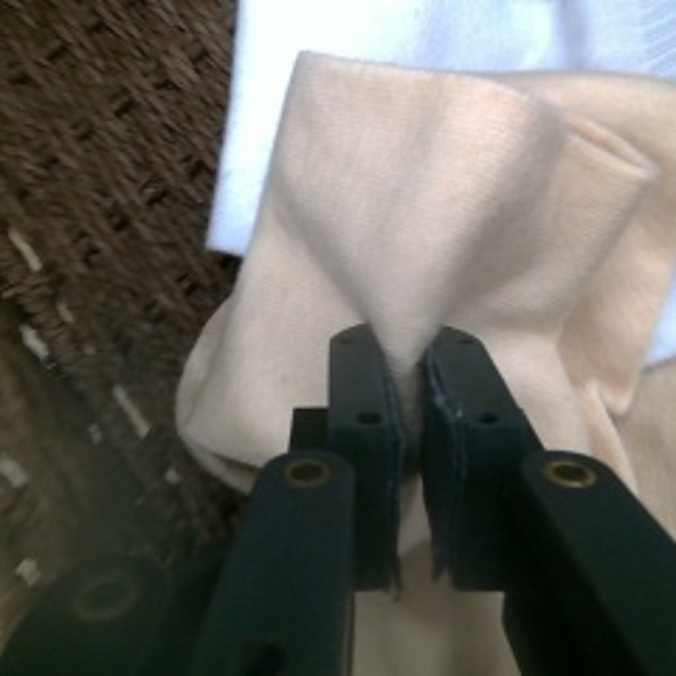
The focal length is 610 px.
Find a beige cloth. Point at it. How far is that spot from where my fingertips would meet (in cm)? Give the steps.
Where the fingertips would meet: at (394, 373), depth ≈ 11.2 cm
Beige cloth: at (480, 201), depth ≈ 8.7 cm
Ahead = object depth - fingertip depth = 8.7 - 11.2 = -2.5 cm
Right of the fingertips ≈ 1.0 cm
Down from the fingertips ≈ -2.6 cm
Distance = √(ahead² + right² + down²) = √((-2.5)² + 1.0² + (-2.6)²) = 3.7 cm
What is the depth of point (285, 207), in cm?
10.9
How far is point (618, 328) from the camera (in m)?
0.12
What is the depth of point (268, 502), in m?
0.07
